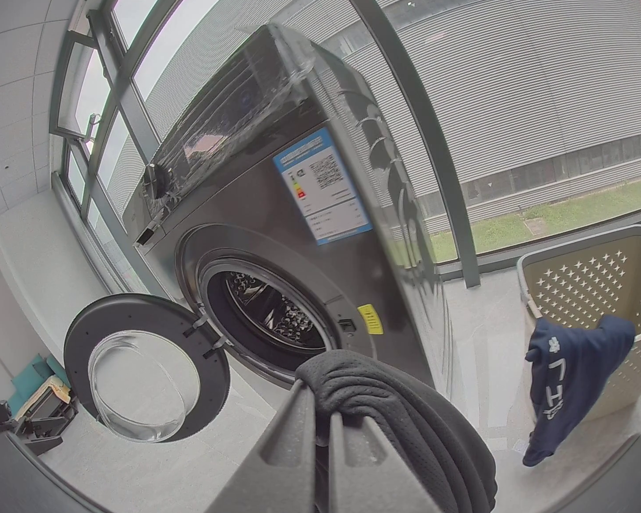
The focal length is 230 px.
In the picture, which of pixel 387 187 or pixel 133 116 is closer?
pixel 387 187

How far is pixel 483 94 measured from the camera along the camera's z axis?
0.630 meters

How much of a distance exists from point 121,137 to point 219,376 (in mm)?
1932

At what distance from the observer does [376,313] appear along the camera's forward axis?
11.22 inches

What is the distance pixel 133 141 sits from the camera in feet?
4.079

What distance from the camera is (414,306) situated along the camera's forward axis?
271 mm

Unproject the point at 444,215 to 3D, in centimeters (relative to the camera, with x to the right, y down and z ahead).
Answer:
(52.5, -17.4, 89.0)

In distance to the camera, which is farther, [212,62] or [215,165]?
[212,62]

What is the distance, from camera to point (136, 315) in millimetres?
434

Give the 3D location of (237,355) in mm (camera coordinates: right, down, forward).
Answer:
(-230, 276, 585)

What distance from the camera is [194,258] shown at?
16.25 inches

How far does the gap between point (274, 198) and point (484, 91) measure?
0.933 meters

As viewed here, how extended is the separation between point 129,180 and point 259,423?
208.1cm

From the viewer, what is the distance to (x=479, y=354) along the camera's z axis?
1.984 feet

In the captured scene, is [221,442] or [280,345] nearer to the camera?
[280,345]

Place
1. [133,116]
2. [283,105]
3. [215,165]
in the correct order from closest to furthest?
[283,105] → [215,165] → [133,116]

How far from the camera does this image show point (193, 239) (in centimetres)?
37.4

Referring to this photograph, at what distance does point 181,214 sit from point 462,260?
0.944 m

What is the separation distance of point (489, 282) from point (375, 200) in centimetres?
90.7

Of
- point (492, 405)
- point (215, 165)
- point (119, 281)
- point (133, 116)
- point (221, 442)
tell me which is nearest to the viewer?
point (215, 165)

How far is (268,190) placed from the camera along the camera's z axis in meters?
0.251

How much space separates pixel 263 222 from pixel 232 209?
0.051 metres

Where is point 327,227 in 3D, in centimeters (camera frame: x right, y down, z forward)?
(0.8, -3.1, 24.8)
